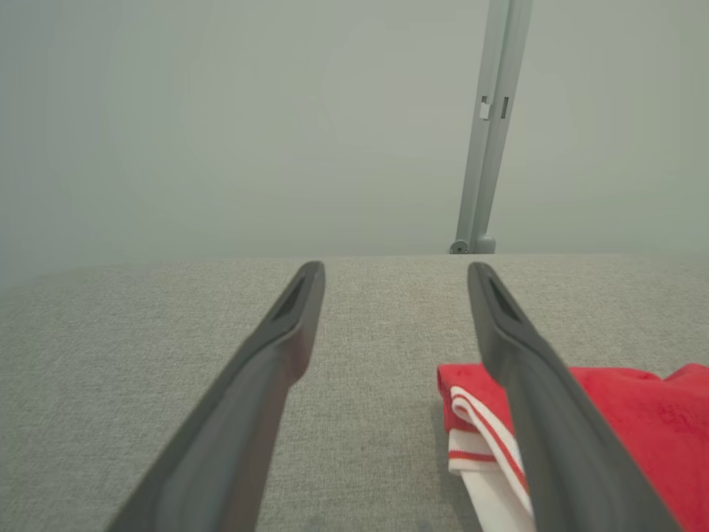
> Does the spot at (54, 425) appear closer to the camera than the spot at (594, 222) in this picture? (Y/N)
Y
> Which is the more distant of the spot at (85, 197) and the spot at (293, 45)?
spot at (85, 197)
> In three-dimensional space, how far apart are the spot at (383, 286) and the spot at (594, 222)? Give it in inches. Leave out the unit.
23.7
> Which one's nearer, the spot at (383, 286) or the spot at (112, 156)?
spot at (383, 286)
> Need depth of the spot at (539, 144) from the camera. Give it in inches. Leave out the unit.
24.1
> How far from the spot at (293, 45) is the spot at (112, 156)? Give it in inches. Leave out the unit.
13.6
